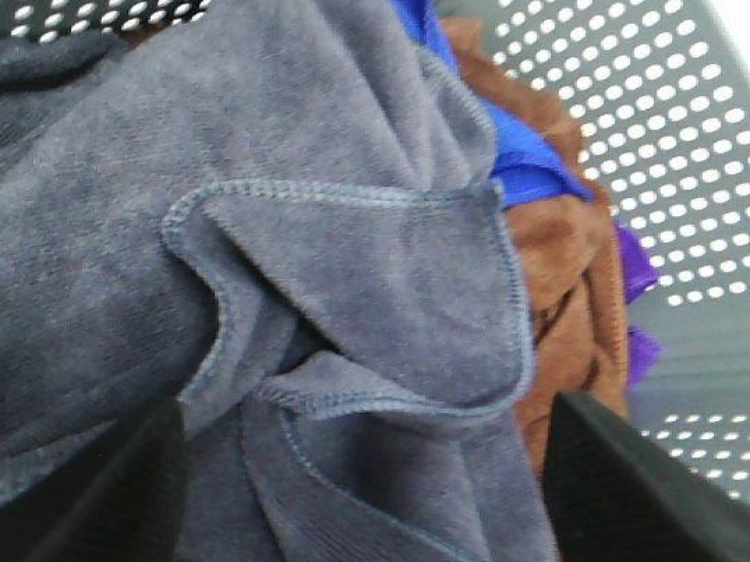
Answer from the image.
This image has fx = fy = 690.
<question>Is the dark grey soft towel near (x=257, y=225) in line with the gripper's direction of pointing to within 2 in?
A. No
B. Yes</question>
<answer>B. Yes</answer>
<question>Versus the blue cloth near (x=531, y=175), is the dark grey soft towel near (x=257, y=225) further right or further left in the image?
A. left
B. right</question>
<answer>A. left</answer>
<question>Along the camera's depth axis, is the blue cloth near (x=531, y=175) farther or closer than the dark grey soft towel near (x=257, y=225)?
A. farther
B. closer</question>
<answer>A. farther</answer>
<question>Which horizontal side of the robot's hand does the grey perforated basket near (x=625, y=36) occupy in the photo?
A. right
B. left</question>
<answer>A. right</answer>
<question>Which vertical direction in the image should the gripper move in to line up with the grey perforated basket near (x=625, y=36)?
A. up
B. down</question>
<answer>A. up</answer>
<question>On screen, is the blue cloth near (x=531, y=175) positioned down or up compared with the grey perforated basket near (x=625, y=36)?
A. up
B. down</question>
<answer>B. down</answer>
